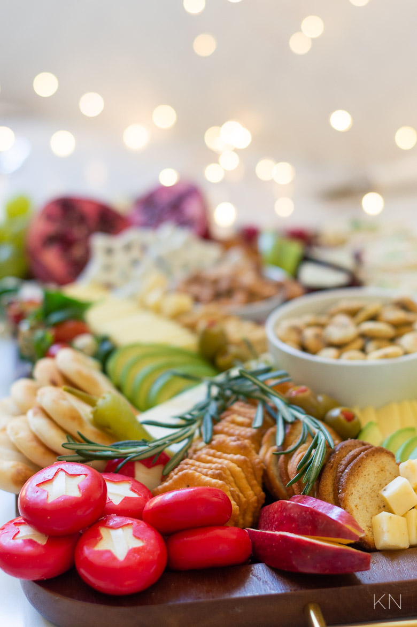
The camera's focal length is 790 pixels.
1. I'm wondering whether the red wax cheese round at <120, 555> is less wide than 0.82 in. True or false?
False
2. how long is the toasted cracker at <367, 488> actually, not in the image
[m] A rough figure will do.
0.05 m
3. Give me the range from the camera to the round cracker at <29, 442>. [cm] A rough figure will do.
46 cm
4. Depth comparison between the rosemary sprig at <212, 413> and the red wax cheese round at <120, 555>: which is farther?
The rosemary sprig
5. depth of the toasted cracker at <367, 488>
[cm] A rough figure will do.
42 cm
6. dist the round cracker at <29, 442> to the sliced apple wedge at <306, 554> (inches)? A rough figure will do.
7 in
